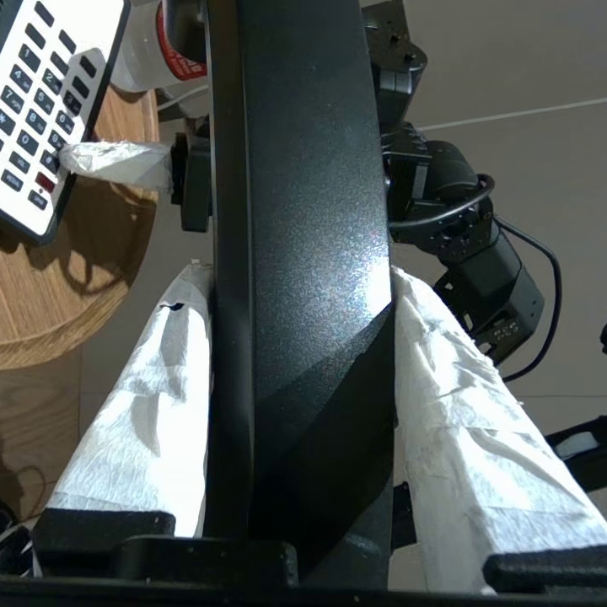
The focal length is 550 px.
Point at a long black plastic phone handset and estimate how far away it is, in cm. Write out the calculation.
Location: (297, 254)
Endpoints: (215, 292), (391, 294)
Span in pixels = √((391 - 215)² + (294 - 292)²) = 176 px
True span ≈ 3.2 cm
Depth = focal length · true span / span in pixels = 550 · 3.2 / 176 = 10.0 cm
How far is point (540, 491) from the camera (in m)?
0.064
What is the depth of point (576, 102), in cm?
95.7
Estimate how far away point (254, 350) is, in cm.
9.6
